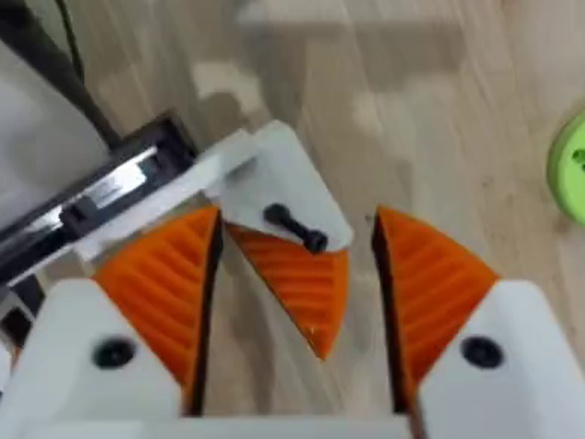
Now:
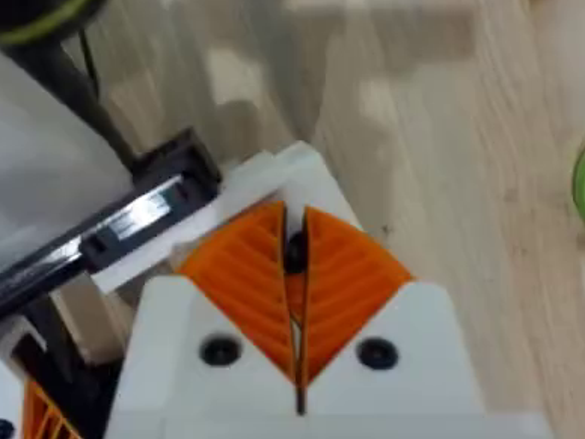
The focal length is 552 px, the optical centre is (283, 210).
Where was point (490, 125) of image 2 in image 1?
[466, 114]
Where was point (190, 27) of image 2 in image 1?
[174, 22]
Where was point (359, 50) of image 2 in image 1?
[337, 42]
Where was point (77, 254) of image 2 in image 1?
[58, 223]
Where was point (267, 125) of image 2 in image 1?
[249, 114]
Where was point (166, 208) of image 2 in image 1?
[142, 179]
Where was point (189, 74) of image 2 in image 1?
[173, 67]
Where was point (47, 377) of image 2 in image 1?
hidden
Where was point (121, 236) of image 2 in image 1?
[99, 205]
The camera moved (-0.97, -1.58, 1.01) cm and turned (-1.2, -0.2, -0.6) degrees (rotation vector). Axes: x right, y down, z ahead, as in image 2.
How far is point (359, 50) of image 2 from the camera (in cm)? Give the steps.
Match in image 1: (337, 42)
Lens distortion: small
Corrected for the turn = (337, 42) rotated by (1.2, 0.2, 0.6) degrees = (341, 30)
Disparity in y = 30 - 50 = -20 px
Pixels from centre = 30 - 210 = -180 px
Depth = (focal length · move down - pixels from centre · move ahead) / disparity = (552 · (-1.58) - (-180) · 1.01) / (-20) = (-872.16 - (-181.8)) / (-20) = -690.36 / (-20) = 34.5 cm
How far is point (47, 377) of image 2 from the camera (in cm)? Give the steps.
Match in image 1: hidden, so can't triangulate
Depth by eye ≈ 21.3 cm
